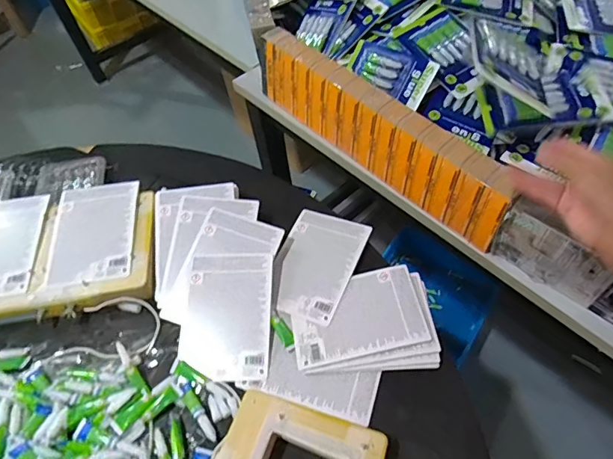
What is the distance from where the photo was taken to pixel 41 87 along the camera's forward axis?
2263 millimetres

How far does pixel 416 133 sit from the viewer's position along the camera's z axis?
0.633m

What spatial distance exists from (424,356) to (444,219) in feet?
0.723

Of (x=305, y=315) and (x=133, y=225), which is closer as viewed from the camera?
(x=305, y=315)

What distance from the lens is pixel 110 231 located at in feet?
2.158

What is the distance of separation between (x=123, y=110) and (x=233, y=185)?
1656 mm

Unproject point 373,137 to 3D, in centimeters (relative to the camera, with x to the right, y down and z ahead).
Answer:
(10.4, -14.4, 68.9)

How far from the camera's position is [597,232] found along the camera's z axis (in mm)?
407

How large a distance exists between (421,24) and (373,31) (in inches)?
3.34

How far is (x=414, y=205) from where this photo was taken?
2.293 feet

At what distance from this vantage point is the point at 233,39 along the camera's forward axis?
99.5cm

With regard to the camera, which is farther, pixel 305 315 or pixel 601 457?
pixel 601 457

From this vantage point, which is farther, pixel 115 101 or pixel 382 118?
pixel 115 101

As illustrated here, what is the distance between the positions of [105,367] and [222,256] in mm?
199

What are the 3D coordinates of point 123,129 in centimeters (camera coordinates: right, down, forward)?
(-77.1, -42.4, 195.2)

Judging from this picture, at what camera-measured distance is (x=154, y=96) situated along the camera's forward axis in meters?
2.195

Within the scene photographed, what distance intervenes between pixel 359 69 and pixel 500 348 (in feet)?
3.026

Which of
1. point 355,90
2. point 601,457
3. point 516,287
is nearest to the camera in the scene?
point 516,287

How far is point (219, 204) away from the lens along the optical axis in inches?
26.16

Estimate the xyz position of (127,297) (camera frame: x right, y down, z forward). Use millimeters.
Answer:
(-244, 94, 630)

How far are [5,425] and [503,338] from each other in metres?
1.174

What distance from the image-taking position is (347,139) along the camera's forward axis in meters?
0.749

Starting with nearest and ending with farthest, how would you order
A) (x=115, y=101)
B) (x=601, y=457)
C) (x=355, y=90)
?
(x=355, y=90), (x=601, y=457), (x=115, y=101)
